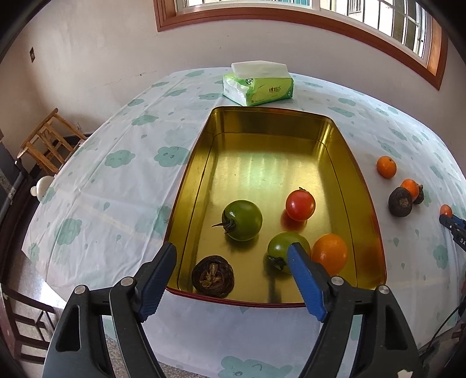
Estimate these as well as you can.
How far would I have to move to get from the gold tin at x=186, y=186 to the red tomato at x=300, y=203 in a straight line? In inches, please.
4.2 in.
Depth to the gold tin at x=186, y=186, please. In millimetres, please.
161 mm.
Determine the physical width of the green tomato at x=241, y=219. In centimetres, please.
3.6 cm.
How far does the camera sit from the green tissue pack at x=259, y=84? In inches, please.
11.6 in.
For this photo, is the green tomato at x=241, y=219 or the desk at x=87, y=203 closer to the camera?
The green tomato.
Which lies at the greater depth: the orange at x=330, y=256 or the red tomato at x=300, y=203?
The red tomato.
